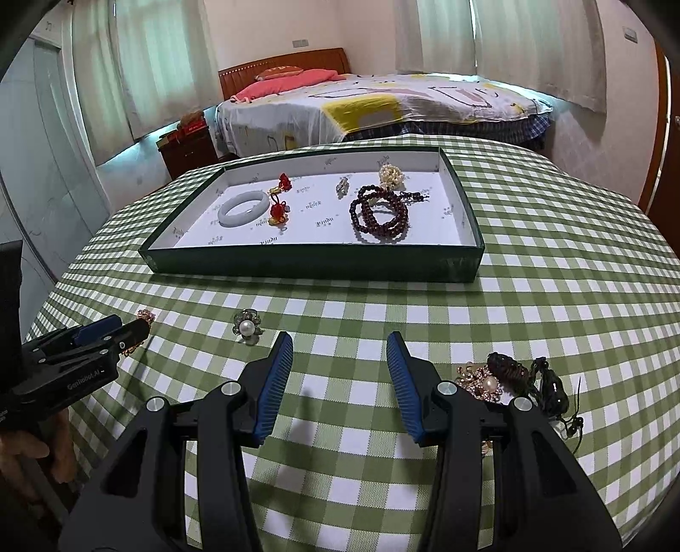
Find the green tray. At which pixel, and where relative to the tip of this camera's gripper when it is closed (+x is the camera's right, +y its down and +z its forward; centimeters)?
[315, 266], offset (-2.0, -4.3, 6.5)

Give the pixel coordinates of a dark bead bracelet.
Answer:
(380, 208)

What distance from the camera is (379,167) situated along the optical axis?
1.082 feet

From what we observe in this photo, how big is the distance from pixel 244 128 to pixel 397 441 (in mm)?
1440

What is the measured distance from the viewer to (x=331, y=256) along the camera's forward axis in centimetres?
18.2

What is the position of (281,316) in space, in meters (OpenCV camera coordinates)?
(-0.042, 0.031, 0.184)

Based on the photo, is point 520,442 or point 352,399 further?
point 352,399

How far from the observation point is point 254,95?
162.1cm

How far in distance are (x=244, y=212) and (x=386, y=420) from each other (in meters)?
0.255

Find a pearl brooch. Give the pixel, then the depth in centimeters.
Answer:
[479,379], 11.9 centimeters

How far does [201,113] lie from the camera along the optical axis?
1665mm

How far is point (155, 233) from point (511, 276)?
14.41 inches

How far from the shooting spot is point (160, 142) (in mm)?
1547

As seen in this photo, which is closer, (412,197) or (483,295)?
(483,295)

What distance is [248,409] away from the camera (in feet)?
0.230

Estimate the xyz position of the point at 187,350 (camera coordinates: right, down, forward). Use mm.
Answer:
(-117, 59, 170)

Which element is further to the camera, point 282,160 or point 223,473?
point 282,160

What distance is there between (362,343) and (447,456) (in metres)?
0.111

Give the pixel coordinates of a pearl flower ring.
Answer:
(247,328)

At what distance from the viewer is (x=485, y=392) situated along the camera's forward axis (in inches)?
4.38

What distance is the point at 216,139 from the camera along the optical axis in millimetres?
1971
